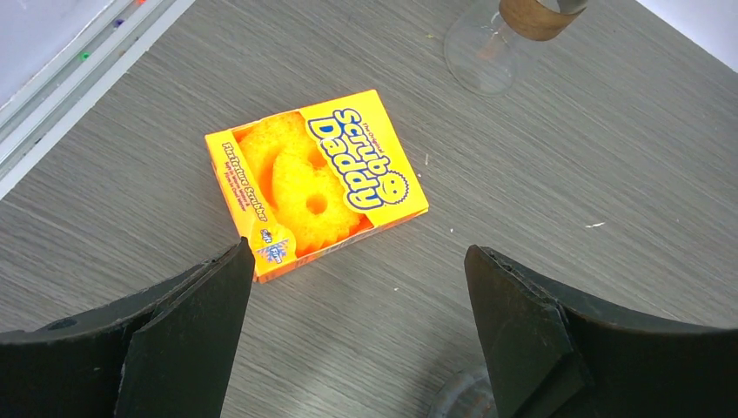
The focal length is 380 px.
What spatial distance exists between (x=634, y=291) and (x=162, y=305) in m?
0.419

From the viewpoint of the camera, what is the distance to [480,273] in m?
0.133

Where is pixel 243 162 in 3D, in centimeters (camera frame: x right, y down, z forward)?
(-8.5, -3.2, 25.3)

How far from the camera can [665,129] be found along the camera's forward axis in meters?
0.435

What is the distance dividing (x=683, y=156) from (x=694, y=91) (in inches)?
3.97

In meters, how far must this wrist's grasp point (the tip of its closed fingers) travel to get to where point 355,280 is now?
0.152

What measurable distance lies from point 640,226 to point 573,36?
229 millimetres

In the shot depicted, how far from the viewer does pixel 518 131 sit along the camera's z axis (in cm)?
37.7

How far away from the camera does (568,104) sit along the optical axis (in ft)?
1.328

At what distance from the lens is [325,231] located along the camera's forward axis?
0.258 m

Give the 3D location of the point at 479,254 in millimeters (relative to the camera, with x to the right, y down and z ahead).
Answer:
(40, 16, 135)

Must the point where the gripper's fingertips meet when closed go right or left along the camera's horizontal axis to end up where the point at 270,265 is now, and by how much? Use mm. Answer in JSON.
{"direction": "left", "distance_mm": 60}

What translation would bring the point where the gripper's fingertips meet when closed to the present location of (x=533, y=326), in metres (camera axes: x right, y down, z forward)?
(0.044, 0.011, -0.056)

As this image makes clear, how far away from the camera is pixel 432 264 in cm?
31.7

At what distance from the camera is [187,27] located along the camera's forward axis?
313mm

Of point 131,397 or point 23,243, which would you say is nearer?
point 131,397

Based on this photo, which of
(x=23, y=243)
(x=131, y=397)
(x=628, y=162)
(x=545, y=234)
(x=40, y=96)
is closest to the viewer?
(x=131, y=397)

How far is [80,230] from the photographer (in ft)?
0.839

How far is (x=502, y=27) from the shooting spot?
1.007ft

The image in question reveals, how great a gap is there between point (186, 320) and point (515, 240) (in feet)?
1.010

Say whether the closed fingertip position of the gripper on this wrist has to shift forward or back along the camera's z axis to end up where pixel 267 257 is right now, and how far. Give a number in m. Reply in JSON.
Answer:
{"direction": "forward", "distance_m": 0.093}

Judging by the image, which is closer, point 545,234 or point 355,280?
point 355,280

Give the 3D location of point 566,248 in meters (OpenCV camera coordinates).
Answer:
(0.188, 0.037, 0.356)

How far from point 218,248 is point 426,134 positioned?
0.666 ft

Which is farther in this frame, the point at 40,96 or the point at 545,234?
the point at 545,234

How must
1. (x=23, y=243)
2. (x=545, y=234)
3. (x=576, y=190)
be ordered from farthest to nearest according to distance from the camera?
(x=576, y=190)
(x=545, y=234)
(x=23, y=243)

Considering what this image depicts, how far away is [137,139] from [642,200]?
1.581 ft
